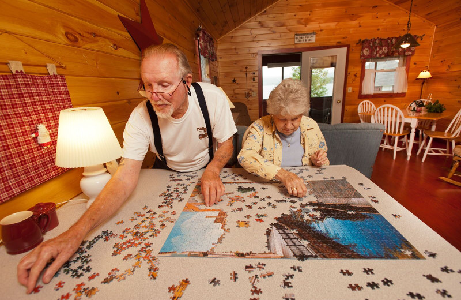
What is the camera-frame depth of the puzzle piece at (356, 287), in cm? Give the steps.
Opposite edges: (347, 287), (363, 287)
Real size across the view: about 4.4 cm
Size in pixels = 363 - 347 = 16 px
Focal length: about 210 px
Distance = focal length * real size / size in pixels = 210 * 4.4 / 16 = 57.8 cm
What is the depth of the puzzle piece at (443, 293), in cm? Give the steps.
Opposite edges: (437, 289), (450, 298)
Real size across the view: about 4.2 cm
Size in pixels = sqrt((450 - 437)^2 + (298 - 289)^2) = 16 px
Distance = focal length * real size / size in pixels = 210 * 4.2 / 16 = 55.1 cm
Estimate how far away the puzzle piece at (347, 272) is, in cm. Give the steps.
Opposite edges: (339, 272), (353, 273)
Real size across the view: about 4.1 cm
Size in pixels = sqrt((353 - 339)^2 + (273 - 272)^2) = 14 px
Distance = focal length * real size / size in pixels = 210 * 4.1 / 14 = 61.5 cm
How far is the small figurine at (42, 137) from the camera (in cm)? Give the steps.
Opposite edges: (36, 128), (51, 144)
Real size across the view: about 10.5 cm
Size in pixels = sqrt((51 - 36)^2 + (144 - 128)^2) = 22 px
Distance = focal length * real size / size in pixels = 210 * 10.5 / 22 = 100.2 cm
